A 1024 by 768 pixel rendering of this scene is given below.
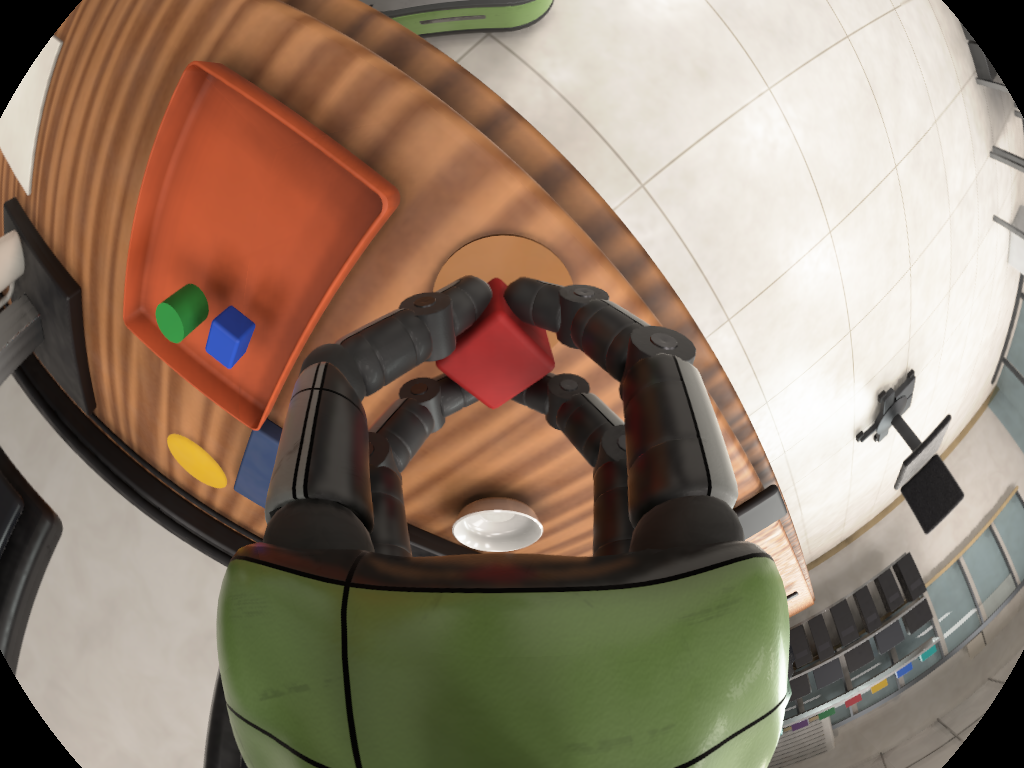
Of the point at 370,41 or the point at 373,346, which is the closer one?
the point at 373,346

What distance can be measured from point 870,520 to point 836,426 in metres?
4.59

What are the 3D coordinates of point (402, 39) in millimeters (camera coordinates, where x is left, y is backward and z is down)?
(76, -147, -239)

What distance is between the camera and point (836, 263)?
2.995 ft

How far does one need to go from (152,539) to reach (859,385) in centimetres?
436.6

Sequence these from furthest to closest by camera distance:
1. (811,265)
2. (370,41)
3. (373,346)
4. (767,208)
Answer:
(811,265)
(767,208)
(370,41)
(373,346)

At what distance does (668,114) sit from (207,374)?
1125mm

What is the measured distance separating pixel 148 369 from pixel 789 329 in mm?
1822

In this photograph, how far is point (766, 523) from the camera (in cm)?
47.2

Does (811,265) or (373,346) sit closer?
(373,346)

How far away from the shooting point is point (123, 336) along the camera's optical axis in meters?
0.22

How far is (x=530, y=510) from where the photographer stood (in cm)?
36.5

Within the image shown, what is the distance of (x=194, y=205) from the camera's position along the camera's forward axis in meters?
0.16

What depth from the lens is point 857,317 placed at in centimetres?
105.7

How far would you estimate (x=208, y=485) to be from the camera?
0.40m

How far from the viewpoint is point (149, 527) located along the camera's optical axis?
1161 mm

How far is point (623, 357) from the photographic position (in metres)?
0.09

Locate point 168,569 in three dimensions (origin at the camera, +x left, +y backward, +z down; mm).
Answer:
(2068, -1129, 1117)

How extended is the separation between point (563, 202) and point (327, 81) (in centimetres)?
18.9

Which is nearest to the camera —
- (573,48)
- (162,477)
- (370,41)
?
(370,41)

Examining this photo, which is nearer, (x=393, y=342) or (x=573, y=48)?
(x=393, y=342)

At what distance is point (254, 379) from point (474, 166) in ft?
0.89

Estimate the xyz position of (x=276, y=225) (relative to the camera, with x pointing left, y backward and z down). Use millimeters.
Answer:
(166, -188, -112)
